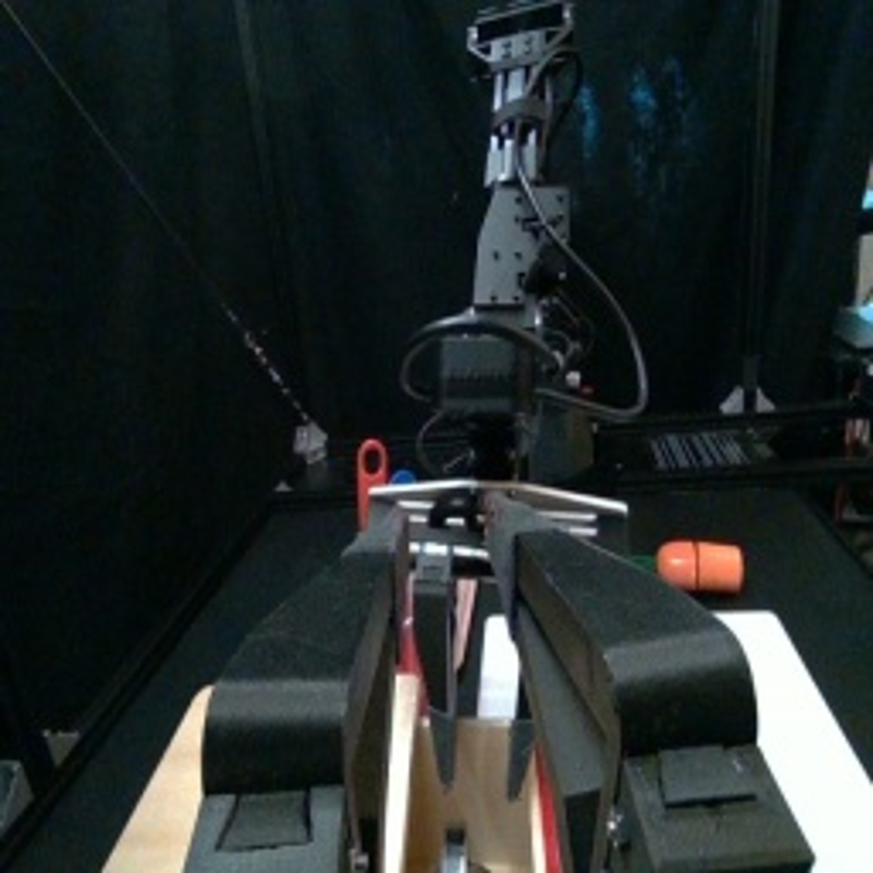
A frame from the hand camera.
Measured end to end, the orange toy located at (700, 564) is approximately 78mm.
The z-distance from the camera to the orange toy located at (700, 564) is 518mm.
